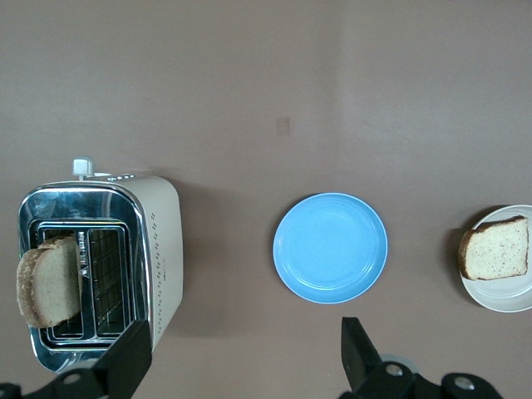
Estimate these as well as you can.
1. Determine the lateral and vertical displacement of the end effector required to align it with the toaster in the tool frame. Reply in plain English.
Needs 16.2 centimetres left and 2.6 centimetres up to point at the toaster.
2. Quick one: lateral offset from the jaws to the blue plate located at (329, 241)? Reply in plain English.
About 11.7 centimetres right, I think.
3. Estimate how much forward motion is left before the fingertips draw level with the toaster. Reply in plain English.
Around 21.6 centimetres to go.
4. Would the hand remain short of the blue plate following a 30 centimetres forward move along its axis?
Yes
